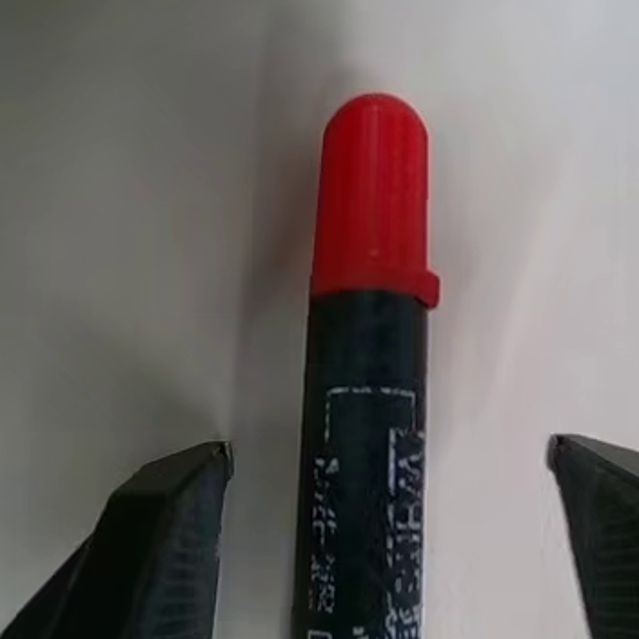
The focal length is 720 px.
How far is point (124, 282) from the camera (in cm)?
10.5
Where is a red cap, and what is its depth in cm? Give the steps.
Location: (374, 158)
Edges: (320, 193), (427, 203)
Apparent span = √((427 − 320)² + (203 − 193)²) = 107 px
True span ≈ 1.6 cm
Depth = focal length × true span ÷ apparent span = 720 × 1.6 ÷ 107 = 10.8 cm
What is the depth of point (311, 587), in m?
0.10
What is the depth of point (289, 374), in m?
0.12
